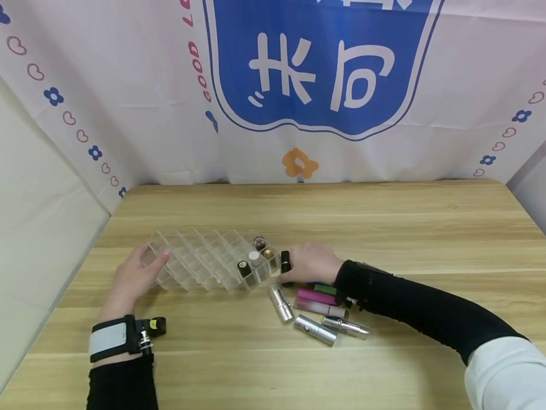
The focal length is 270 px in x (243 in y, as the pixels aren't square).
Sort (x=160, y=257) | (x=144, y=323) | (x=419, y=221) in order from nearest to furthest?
(x=144, y=323), (x=160, y=257), (x=419, y=221)

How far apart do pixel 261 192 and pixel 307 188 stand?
0.400ft

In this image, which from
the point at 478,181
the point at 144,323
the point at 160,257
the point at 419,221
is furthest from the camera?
the point at 478,181

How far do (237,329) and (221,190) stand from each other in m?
0.395

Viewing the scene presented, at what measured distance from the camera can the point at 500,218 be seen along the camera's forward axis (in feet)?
1.943

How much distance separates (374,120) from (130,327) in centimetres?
59.5

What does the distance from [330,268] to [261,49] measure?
41.9cm

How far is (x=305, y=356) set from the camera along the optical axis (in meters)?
0.441

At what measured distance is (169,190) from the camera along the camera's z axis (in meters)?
0.764

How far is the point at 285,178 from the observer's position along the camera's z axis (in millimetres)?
726

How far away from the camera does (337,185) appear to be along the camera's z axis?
0.719m

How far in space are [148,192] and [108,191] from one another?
8.9cm

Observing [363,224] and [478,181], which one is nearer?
[363,224]

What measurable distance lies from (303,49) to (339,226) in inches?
15.39

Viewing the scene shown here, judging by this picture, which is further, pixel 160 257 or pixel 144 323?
pixel 160 257

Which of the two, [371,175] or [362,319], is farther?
[371,175]

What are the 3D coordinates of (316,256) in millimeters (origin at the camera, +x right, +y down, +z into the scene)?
(75, 97, 457)

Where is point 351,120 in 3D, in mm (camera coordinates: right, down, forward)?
(163, -196, 556)

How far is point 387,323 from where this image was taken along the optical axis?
45.8cm

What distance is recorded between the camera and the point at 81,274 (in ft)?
1.949

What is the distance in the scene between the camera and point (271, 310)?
0.495 metres

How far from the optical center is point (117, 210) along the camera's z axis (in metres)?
0.717

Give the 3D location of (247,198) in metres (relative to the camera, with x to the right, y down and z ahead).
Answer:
(-0.064, -0.019, 0.713)
